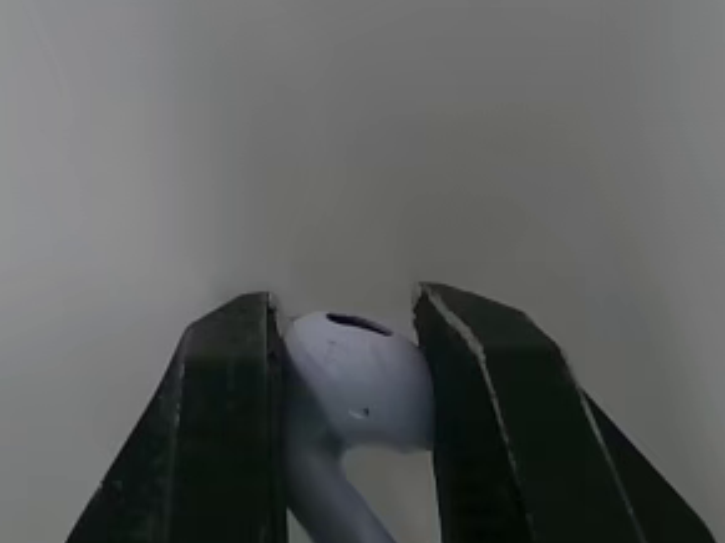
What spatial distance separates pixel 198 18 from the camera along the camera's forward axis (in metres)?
0.09

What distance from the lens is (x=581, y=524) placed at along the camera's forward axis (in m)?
0.07

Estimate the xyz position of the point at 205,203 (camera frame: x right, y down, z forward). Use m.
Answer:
(-0.016, -0.007, 0.098)

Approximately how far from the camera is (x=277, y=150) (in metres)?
0.10

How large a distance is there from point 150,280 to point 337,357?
22mm

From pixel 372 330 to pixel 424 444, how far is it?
0.01 metres

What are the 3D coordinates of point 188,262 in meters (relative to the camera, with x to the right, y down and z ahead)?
(-0.018, -0.001, 0.100)

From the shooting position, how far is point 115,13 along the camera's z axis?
9.2 cm

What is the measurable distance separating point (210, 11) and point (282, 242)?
0.080 ft

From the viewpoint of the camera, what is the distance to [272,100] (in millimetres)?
95

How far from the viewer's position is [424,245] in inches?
3.96

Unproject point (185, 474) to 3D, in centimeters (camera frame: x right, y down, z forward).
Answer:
(-1.3, 1.4, 6.8)

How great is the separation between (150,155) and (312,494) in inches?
1.45

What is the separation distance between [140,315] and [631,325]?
0.05 meters

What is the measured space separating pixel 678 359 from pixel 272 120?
0.05 meters

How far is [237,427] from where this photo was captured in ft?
0.23

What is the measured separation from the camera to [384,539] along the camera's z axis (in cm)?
8.8

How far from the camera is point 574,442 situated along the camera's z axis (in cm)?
7.3
